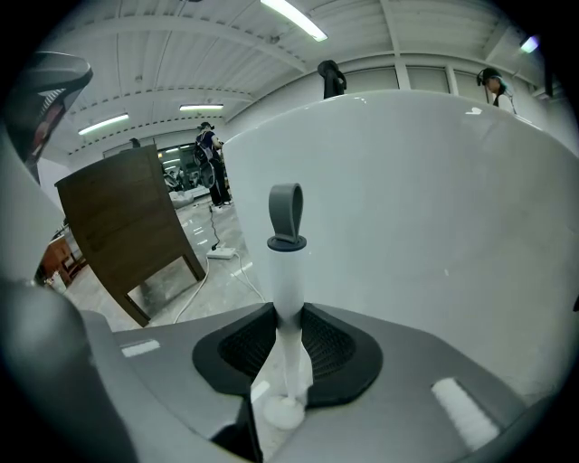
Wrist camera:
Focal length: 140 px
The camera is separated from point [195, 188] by 412.4 cm.
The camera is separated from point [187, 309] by 49.7 cm.
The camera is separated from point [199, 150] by 183.7 cm.
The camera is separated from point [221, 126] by 386.6 cm.
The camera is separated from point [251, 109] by 330.5 cm.
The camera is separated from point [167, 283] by 65.0 cm.
